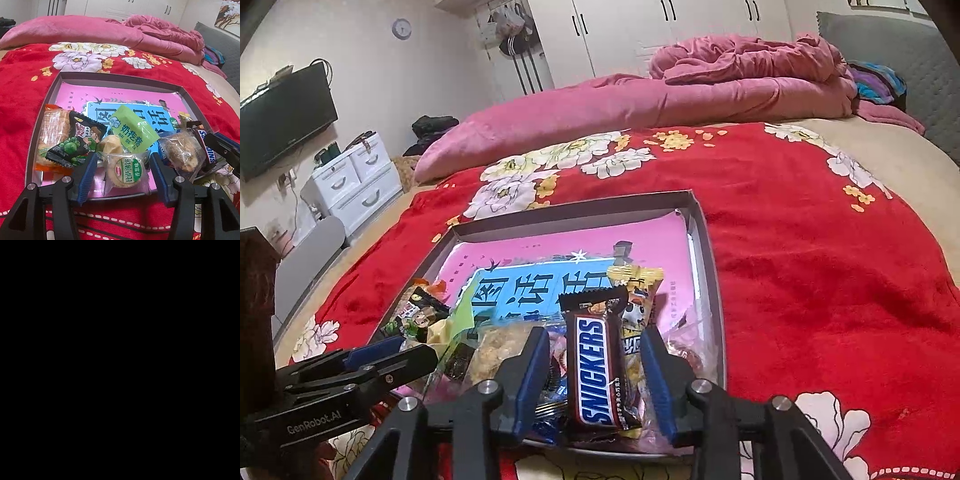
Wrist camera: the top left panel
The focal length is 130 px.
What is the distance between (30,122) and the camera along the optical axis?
16.2 centimetres

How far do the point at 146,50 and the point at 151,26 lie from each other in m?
0.24

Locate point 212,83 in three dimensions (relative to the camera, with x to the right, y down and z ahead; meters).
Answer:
(0.564, -0.229, 0.599)

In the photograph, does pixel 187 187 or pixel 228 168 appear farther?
pixel 228 168

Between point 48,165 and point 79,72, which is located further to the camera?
point 79,72

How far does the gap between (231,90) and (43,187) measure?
1.20 meters

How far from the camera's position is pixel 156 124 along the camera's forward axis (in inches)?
8.79

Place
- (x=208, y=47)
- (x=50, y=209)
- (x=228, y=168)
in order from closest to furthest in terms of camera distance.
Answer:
(x=50, y=209)
(x=228, y=168)
(x=208, y=47)

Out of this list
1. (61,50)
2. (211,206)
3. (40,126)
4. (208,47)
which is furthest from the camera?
(208,47)

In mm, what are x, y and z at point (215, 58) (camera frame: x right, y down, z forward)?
(1102, -723, 1027)

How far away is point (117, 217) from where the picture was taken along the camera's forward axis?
0.11 m

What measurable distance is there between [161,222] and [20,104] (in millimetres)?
288

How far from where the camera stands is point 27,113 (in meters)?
0.17

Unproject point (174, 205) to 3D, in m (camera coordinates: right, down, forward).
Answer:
(0.033, 0.052, 0.059)

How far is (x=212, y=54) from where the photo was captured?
104.1 cm

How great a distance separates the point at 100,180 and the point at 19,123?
154 mm

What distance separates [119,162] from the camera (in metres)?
0.12

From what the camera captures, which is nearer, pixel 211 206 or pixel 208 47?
pixel 211 206

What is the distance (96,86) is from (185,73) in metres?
0.37

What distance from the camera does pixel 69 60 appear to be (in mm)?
309

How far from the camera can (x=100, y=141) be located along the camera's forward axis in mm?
143

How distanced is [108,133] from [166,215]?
13.7cm

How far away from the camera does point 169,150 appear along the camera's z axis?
142mm
